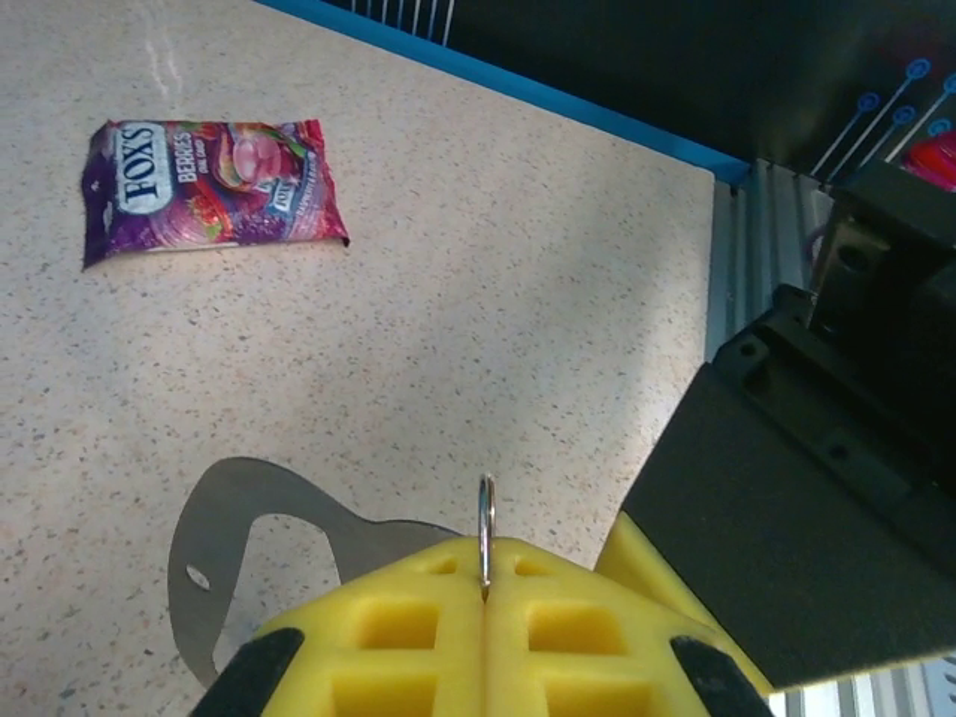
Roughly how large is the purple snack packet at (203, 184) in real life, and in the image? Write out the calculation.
Actual size ≈ 16.1 cm
Opposite edges: (84, 195), (329, 174)
Size in the image = √((329 - 84)² + (195 - 174)²) = 246 px
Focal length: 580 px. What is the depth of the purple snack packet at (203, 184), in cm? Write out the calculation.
Depth = focal length · actual size / size in the image = 580 · 16.1 / 246 = 38.0 cm
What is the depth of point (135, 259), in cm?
36.6
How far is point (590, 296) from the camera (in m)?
0.435
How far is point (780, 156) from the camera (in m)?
0.617
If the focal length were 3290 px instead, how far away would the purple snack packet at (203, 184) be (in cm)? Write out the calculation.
Depth = focal length · actual size / size in the image = 3290 · 16.1 / 246 = 215.3 cm
